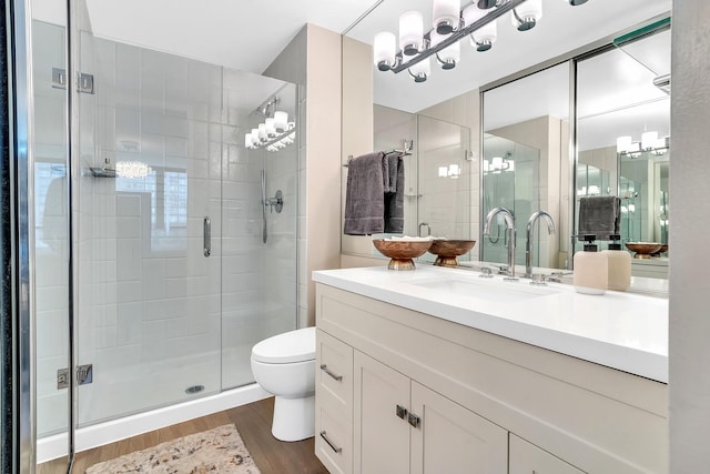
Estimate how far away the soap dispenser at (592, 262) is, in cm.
106.0
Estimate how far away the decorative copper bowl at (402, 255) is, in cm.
161.8
